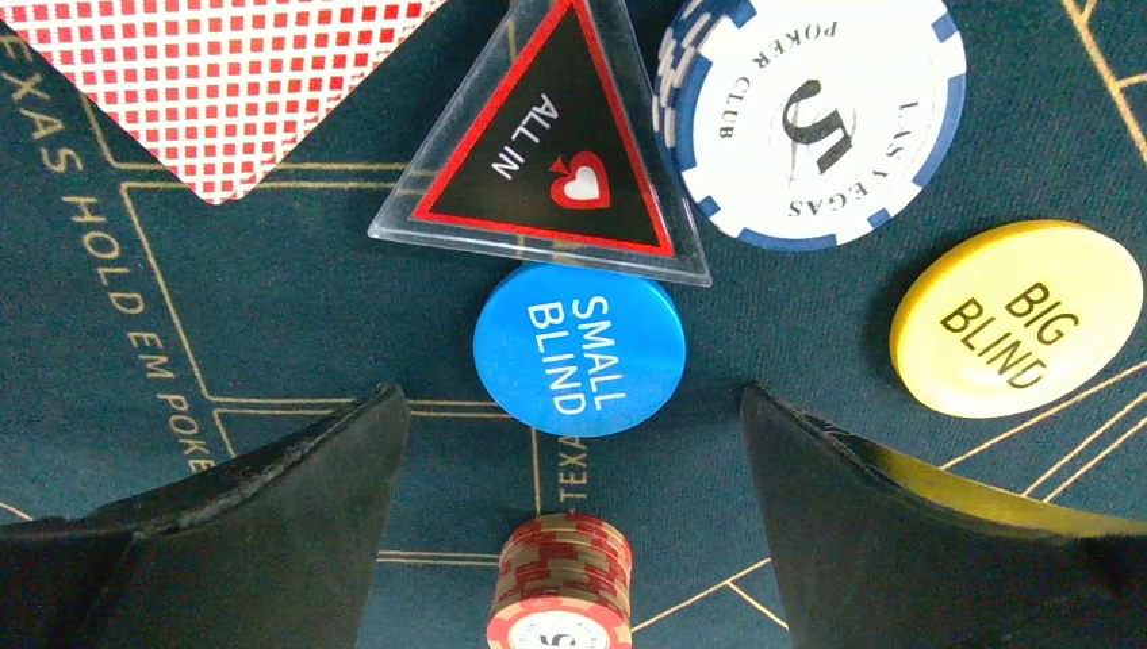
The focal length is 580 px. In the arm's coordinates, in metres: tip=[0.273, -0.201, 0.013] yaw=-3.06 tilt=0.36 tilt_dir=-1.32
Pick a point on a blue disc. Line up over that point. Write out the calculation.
Blue disc: pixel (579, 337)
Going straight down, the gripper lands at: (568, 394)
Error right in the picture ≈ 0.003 m
Error up in the picture ≈ 0.020 m
Picture right, in the arm's axes = (cos(yaw), sin(yaw)) = (cos(-3.06), sin(-3.06)) = (-0.997, -0.082)
Picture up, in the arm's axes = (-sin(yaw), cos(yaw)) = (0.082, -0.997)
Move = error right × picture right + error up × picture up = 0.003 × (-0.997, -0.082) + 0.020 × (0.082, -0.997) = (-0.001, -0.020) m
Goal = tip + move = (0.273, -0.201) + (-0.001, -0.020) = (0.272, -0.221) m
Length of the move = √((-0.001)² + (-0.020)²) = 0.02002 m
Lined up before the move (within 0.02 m)? 0.02002 ≥ 0.02, so no
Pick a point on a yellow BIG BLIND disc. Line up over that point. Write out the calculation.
Yellow BIG BLIND disc: pixel (1017, 314)
Going straight down, the gripper lands at: (568, 394)
Error right in the picture ≈ 0.100 m
Error up in the picture ≈ 0.029 m
Picture right, in the arm's axes = (cos(yaw), sin(yaw)) = (cos(-3.06), sin(-3.06)) = (-0.997, -0.082)
Picture up, in the arm's axes = (-sin(yaw), cos(yaw)) = (0.082, -0.997)
Move = error right × picture right + error up × picture up = 0.100 × (-0.997, -0.082) + 0.029 × (0.082, -0.997) = (-0.097, -0.037) m
Goal = tip + move = (0.273, -0.201) + (-0.097, -0.037) = (0.176, -0.238) m
Length of the move = √((-0.097)² + (-0.037)²) = 0.104 m
Lined up before the move (within 0.02 m)? 0.104 ≥ 0.02, so no
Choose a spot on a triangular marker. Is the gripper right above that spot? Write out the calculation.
Triangular marker: pixel (555, 188)
Going straight down, the gripper lands at: (568, 394)
Error right in the picture ≈ -0.001 m
Error up in the picture ≈ 0.056 m
Picture right, in the arm's axes = (cos(yaw), sin(yaw)) = (cos(-3.06), sin(-3.06)) = (-0.997, -0.082)
Picture up, in the arm's axes = (-sin(yaw), cos(yaw)) = (0.082, -0.997)
Move = error right × picture right + error up × picture up = -0.001 × (-0.997, -0.082) + 0.056 × (0.082, -0.997) = (0.006, -0.056) m
Goal = tip + move = (0.273, -0.201) + (0.006, -0.056) = (0.279, -0.257) m
Length of the move = √(0.006² + (-0.056)²) = 0.056 m
Lined up (within 0.02 m)? 0.056 ≥ 0.02, so no
